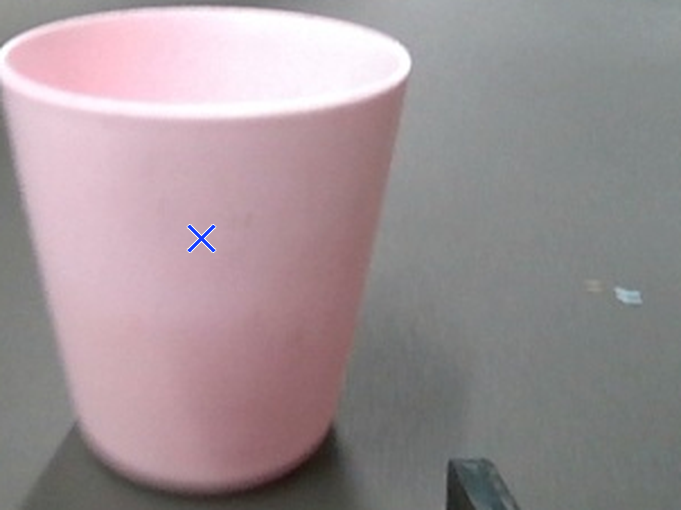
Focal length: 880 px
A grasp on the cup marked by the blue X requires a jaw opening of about 0.064 m.
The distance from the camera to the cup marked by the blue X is 0.139 m.
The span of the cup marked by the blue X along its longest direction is 0.099 m.
